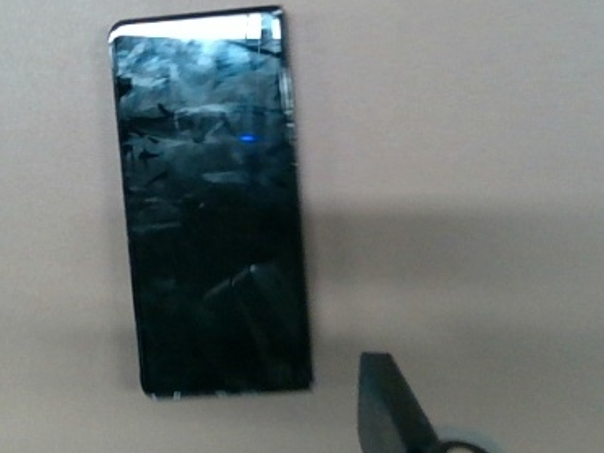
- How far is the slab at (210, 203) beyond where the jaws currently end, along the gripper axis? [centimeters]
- The slab at (210, 203): 9 cm.
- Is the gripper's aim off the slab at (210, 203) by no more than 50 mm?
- Yes
